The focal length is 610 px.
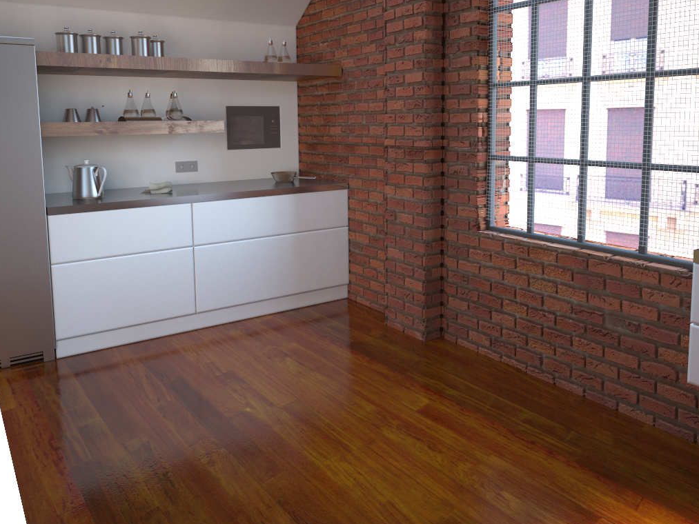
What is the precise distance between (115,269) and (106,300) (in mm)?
185

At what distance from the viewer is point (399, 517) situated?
2.15 metres

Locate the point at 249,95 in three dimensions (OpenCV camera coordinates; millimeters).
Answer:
(-773, -1282, 4570)

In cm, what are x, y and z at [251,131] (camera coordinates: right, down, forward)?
(-76, -101, 464)

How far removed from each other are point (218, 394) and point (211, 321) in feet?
3.34

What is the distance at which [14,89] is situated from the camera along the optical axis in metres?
3.08

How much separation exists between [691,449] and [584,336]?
619 millimetres

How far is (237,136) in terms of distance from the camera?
15.1 ft

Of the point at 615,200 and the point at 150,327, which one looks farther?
the point at 615,200

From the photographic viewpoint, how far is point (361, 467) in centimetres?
244

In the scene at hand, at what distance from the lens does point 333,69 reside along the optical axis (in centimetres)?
419

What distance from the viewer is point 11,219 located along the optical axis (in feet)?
10.5

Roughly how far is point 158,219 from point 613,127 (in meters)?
4.70

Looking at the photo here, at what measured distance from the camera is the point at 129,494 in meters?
2.29

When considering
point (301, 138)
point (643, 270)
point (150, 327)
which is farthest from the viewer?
point (301, 138)

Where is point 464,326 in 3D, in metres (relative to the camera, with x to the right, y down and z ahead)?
(0.67, 0.37, 3.62)

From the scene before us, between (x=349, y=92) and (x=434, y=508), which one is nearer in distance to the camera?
(x=434, y=508)

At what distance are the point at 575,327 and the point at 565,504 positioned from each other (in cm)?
97

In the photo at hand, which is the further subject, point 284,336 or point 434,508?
point 284,336

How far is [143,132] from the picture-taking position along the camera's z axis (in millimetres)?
3551

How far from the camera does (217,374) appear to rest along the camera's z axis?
329 cm

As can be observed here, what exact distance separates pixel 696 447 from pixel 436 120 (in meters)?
2.00

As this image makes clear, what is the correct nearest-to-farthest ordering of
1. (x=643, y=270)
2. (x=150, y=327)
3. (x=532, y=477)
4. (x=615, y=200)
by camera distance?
(x=532, y=477), (x=643, y=270), (x=150, y=327), (x=615, y=200)
